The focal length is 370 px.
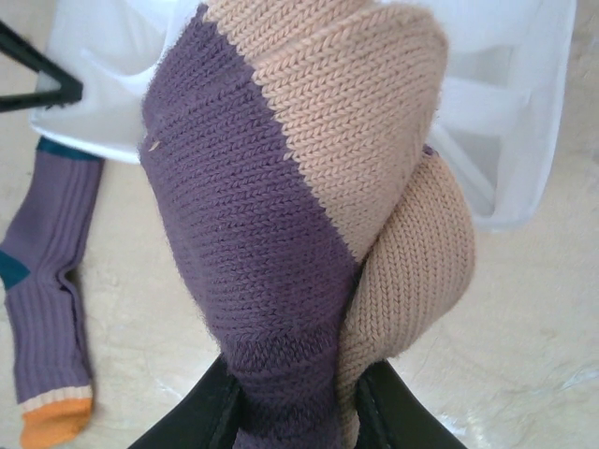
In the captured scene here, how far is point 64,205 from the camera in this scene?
14.61 inches

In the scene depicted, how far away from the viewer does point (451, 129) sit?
0.888 ft

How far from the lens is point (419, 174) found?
0.228 feet

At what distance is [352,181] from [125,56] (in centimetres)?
31.9

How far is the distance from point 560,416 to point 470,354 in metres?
0.06

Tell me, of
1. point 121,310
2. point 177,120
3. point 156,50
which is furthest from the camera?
point 121,310

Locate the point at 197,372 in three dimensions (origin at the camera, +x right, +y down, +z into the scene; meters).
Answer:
(-0.088, 0.132, 0.322)

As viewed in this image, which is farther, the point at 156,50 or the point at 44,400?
the point at 44,400

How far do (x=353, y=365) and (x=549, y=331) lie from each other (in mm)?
243

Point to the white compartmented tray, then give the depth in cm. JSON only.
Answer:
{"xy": [510, 103], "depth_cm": 26.1}

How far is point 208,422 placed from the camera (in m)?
0.06

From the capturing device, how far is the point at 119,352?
34.8 centimetres

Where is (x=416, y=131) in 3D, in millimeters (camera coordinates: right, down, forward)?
(21, -16, 66)

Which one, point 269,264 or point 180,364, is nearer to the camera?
point 269,264

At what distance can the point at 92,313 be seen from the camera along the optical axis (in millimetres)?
362

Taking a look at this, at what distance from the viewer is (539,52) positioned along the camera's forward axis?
257 mm

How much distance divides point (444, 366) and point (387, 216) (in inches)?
9.40

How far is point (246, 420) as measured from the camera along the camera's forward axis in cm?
6.9
